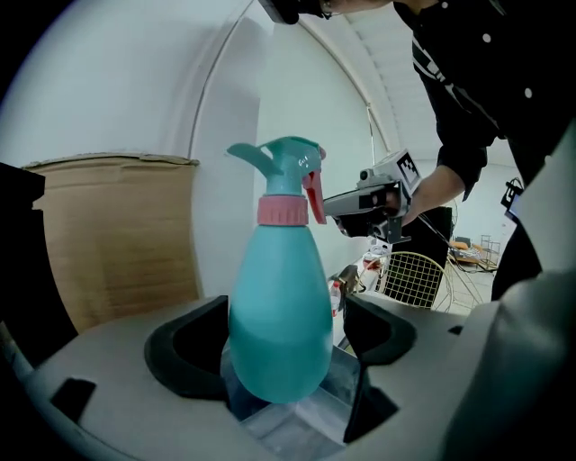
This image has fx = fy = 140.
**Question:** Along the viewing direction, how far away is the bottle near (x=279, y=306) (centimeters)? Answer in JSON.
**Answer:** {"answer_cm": 6.0}

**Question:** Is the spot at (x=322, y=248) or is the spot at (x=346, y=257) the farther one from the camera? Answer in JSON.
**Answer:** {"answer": "spot at (x=346, y=257)"}

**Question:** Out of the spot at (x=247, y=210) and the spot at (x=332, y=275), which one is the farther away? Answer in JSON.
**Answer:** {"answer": "spot at (x=332, y=275)"}

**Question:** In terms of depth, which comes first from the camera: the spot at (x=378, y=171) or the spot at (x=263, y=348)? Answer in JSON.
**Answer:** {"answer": "spot at (x=263, y=348)"}

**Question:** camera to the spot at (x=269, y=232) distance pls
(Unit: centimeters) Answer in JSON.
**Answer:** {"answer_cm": 6.8}

